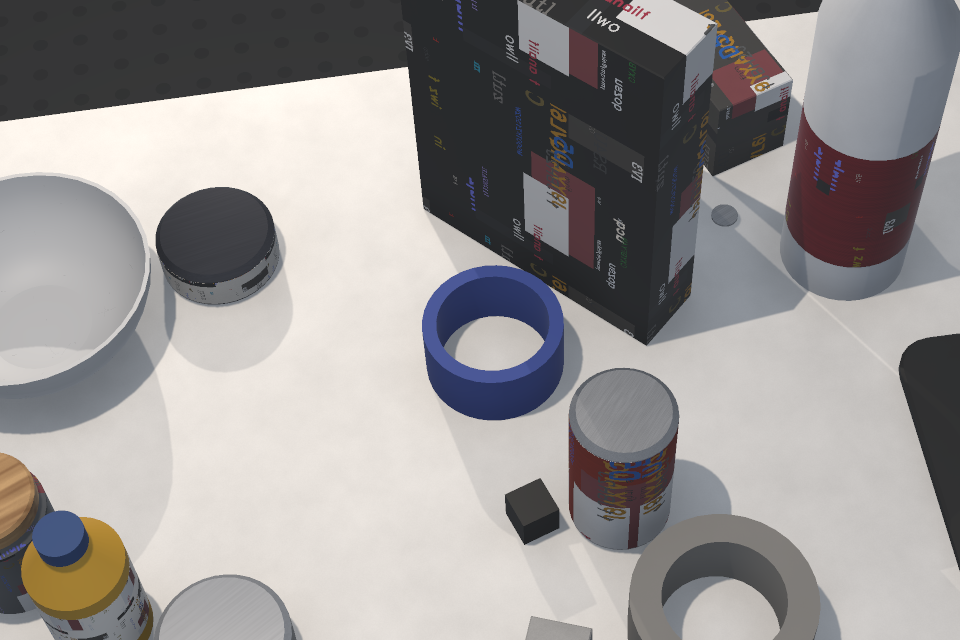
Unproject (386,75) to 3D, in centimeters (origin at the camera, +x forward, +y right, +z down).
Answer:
(138.5, -7.3, -19.0)

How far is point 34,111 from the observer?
93.06 inches

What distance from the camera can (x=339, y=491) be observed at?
3.873 ft

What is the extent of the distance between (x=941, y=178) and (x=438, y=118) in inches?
15.05

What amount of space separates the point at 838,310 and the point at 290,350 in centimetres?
38.4

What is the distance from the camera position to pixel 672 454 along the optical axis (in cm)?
107.7

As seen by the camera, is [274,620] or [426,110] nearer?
[274,620]

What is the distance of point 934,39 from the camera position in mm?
1051

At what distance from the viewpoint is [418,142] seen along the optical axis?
4.082 ft

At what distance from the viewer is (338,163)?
133.8 cm

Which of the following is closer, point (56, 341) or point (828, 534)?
point (828, 534)

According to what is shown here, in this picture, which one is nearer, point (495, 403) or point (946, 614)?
point (946, 614)

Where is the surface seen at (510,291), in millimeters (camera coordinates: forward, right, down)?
(1225, 21, -20)

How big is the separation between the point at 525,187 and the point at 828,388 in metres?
0.25

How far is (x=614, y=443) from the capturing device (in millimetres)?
1052

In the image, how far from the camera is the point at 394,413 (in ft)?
3.98

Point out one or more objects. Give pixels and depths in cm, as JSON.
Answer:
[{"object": "can", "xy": [622, 457], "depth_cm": 104.9}]

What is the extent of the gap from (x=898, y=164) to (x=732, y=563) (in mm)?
273
